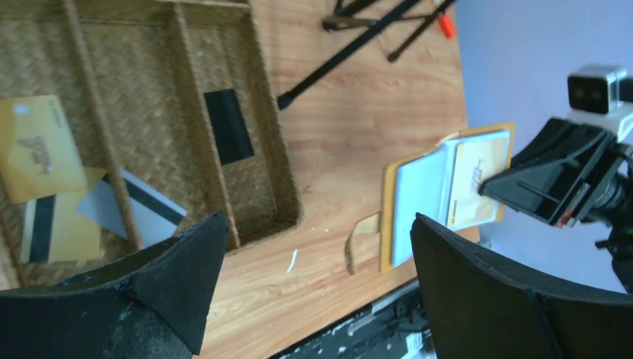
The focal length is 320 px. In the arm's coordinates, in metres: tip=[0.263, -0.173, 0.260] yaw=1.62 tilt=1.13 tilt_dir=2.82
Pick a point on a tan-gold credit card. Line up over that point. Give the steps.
Tan-gold credit card: at (40, 161)
Where the gripper would land: (175, 217)
Error right in the picture ≈ -0.115 m
Error up in the picture ≈ 0.047 m
Picture right, in the arm's axes = (cos(yaw), sin(yaw)) = (cos(1.62), sin(1.62)) = (-0.049, 0.999)
Picture up, in the arm's axes = (-sin(yaw), cos(yaw)) = (-0.999, -0.049)
Move = error right × picture right + error up × picture up = -0.115 × (-0.049, 0.999) + 0.047 × (-0.999, -0.049) = (-0.041, -0.117) m
Goal = tip + move = (0.263, -0.173) + (-0.041, -0.117) = (0.222, -0.290) m
Length of the move = √((-0.041)² + (-0.117)²) = 0.124 m
Lined up before moving (within 0.02 m)? 0.124 ≥ 0.02, so no
